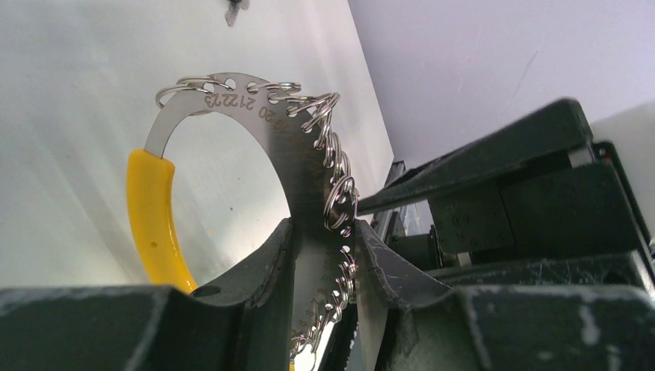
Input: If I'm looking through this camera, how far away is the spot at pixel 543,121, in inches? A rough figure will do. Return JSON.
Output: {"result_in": 6}
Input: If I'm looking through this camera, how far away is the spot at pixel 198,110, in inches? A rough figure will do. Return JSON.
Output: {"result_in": 5}
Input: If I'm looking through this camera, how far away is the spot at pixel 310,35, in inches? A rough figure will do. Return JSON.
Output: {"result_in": 16}
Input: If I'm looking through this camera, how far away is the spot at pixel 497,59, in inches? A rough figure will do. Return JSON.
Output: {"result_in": 26}
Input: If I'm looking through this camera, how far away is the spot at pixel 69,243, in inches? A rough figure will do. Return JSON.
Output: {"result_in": 5}
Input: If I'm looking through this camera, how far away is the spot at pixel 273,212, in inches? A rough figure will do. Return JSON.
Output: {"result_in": 11}
